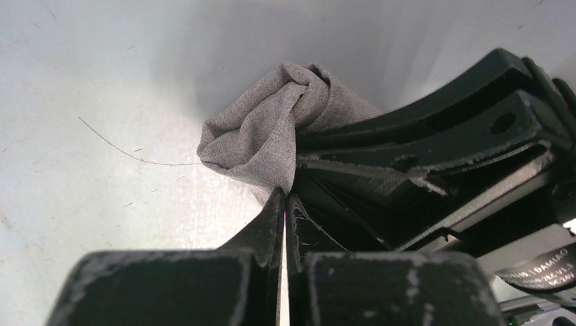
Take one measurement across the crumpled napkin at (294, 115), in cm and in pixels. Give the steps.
True span ≈ 7.1 cm
Edges: (225, 175), (336, 79)
Span in the image = sqrt((336 - 225)^2 + (175 - 79)^2) = 147 px
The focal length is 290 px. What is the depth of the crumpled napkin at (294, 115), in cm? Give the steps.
Depth = focal length * true span / span in the image = 290 * 7.1 / 147 = 14.0 cm
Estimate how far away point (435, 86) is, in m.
0.187
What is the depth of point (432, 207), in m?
0.115
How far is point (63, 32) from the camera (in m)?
0.117
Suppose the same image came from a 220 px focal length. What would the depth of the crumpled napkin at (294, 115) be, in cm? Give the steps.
Depth = focal length * true span / span in the image = 220 * 7.1 / 147 = 10.6 cm
